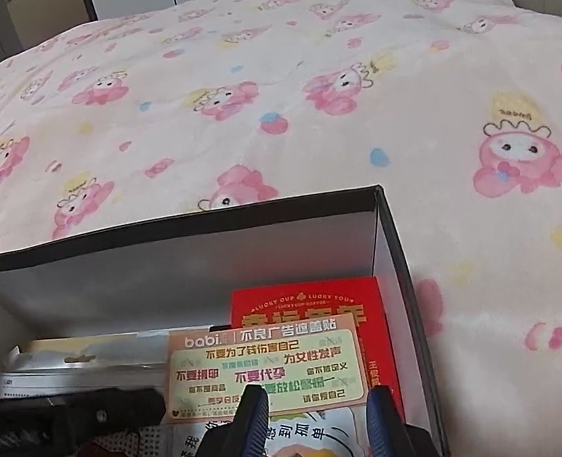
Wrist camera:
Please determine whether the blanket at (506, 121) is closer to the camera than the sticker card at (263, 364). No.
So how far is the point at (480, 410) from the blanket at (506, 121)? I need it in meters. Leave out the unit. 0.211
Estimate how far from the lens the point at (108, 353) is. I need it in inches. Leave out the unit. 8.6
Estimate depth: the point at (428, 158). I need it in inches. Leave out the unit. 10.8
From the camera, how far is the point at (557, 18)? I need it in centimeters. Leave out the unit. 27.3
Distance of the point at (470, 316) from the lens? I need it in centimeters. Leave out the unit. 19.9
